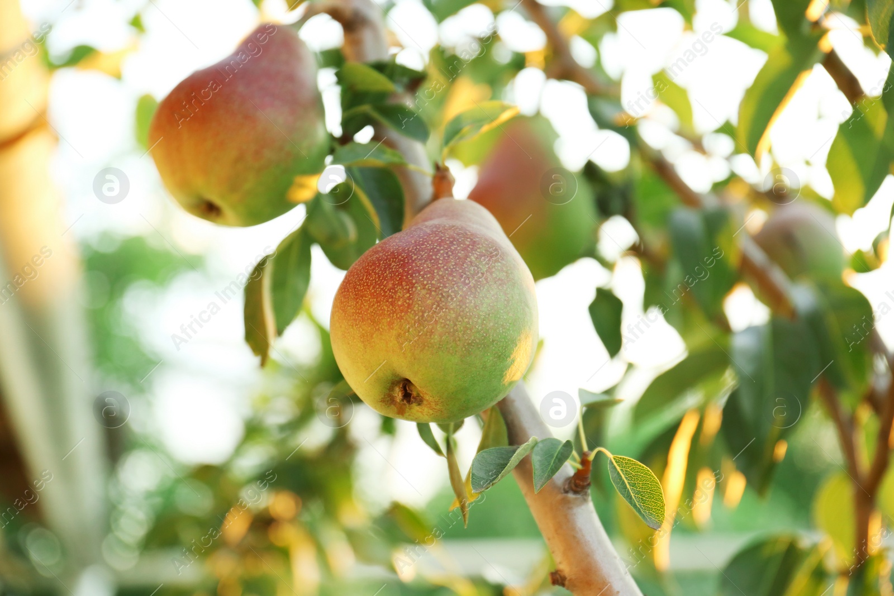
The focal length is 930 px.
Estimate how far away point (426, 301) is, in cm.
26.9
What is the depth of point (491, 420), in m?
0.310
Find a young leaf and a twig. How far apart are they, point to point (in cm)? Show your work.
Young leaf: pixel (486, 442), depth ≈ 30.9 cm
Twig: pixel (843, 77), depth ≈ 44.7 cm
Difference across the image ≈ 23.4 cm
Depth difference = 44.7 - 30.9 = 13.8 cm
Total distance = sqrt(difference across the image^2 + depth difference^2) = sqrt(23.4^2 + 13.8^2) = 27.2 cm
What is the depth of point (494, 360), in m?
0.270
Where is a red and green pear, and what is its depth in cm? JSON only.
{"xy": [436, 316], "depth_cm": 26.7}
